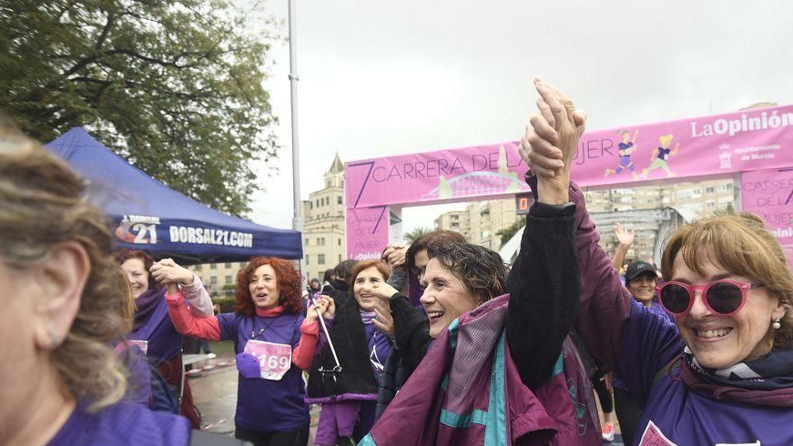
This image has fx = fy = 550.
* **the pink sunglasses at pixel [710, 296] longest dimension (m):** 0.15
